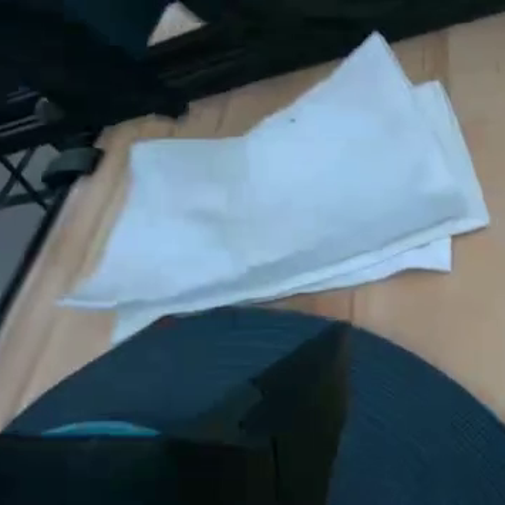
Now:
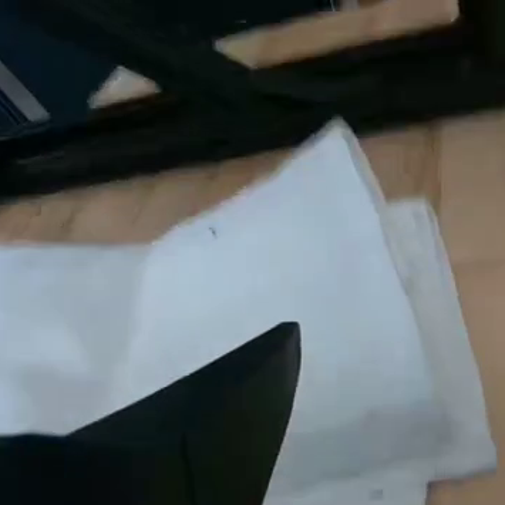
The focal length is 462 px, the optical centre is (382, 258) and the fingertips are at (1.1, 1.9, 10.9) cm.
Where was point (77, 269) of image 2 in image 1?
[202, 154]
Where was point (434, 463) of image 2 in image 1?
[453, 224]
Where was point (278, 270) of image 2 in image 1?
[345, 137]
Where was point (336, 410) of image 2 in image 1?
[391, 204]
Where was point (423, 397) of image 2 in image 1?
[447, 185]
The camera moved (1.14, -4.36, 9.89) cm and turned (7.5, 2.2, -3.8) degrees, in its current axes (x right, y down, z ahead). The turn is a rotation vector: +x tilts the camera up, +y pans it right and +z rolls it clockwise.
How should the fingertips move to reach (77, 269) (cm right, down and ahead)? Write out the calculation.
Same point in image 1: (202, 154)
Lens distortion: small
With the camera's turn undone = (202, 154) rotated by (-7.5, -2.2, 3.8) degrees = (191, 203)
Shift in x = 191 - 77 = 114 px
Pixels from centre = 191 - 382 = -191 px
Depth = (focal length * move right - pixels from centre * move ahead) / shift = (462 * 1.14 - (-191) * 9.89) / 114 = (526.68 - (-1888.99)) / 114 = 2415.67 / 114 = 21.2 cm
Right of the camera ~ -14.2 cm
Down from the camera ~ 0.5 cm
From the fingertips = (right, down, depth) - fingertips = (-14.2, 0.5, 21.2) - (1.1, 1.9, 10.9) = (-15.3, -1.4, 10.3) cm
Between the fingers? no
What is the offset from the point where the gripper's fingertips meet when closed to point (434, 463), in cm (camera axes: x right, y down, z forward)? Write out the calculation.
Same point in image 1: (453, 224)
Lens distortion: small
With the camera's turn undone = (453, 224) rotated by (-7.5, -2.2, 3.8) degrees = (435, 289)
Shift in y = 289 - 463 = -174 px
Pixels from centre = 289 - 258 = 31 px
Depth = (focal length * move down - pixels from centre * move ahead) / shift = (462 * (-4.36) - 31 * 9.89) / (-174) = (-2014.32 - 306.59) / (-174) = -2320.91 / (-174) = 13.3 cm
Right of the camera = (x - centre x) * depth / focal length = (434 - 382) * 13.3 / 462 = 1.5 cm
Down from the camera = (y - centre y) * depth / focal length = (463 - 258) * 13.3 / 462 = 5.9 cm
From the fingertips = (right, down, depth) - fingertips = (1.5, 5.9, 13.3) - (1.1, 1.9, 10.9) = (0.4, 4.0, 2.4) cm
Between the fingers? no
